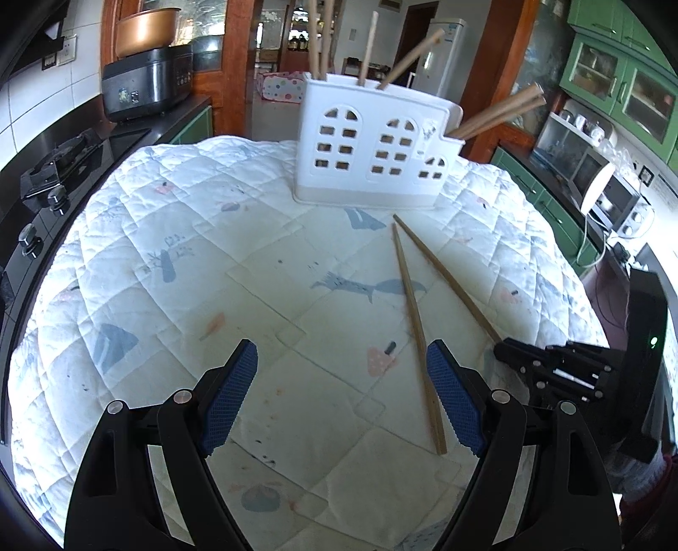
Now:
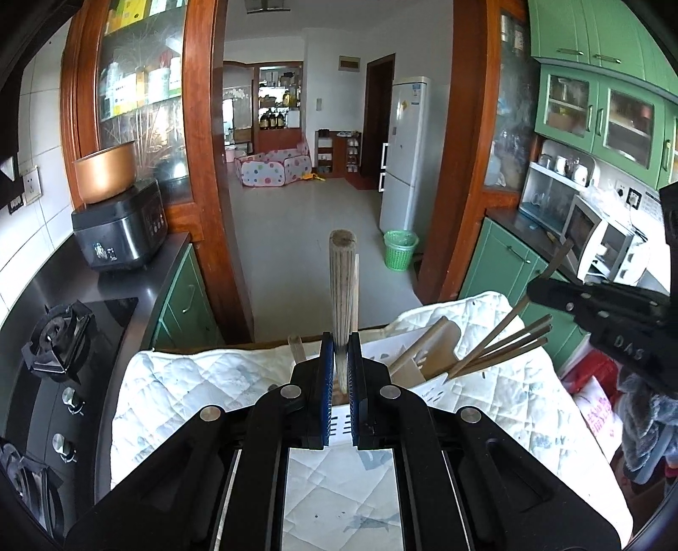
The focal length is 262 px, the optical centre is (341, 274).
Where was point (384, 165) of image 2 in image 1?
hidden
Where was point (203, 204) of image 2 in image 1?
[229, 73]
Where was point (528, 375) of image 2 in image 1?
[530, 229]
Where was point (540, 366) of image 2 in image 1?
[541, 229]
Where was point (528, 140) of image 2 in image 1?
[552, 93]
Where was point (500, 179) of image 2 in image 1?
[518, 121]
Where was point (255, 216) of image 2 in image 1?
[270, 124]
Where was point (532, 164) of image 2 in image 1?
[552, 114]
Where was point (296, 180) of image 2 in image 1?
hidden
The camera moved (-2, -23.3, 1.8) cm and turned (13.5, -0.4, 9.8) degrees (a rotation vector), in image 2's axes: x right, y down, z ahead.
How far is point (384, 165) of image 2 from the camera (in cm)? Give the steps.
Match in image 1: hidden, so can't triangulate
Depth: about 220.7 cm
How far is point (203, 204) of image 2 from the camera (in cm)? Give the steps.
Match in image 1: (229, 73)
Lens distortion: too large to triangulate
Depth: about 81.8 cm
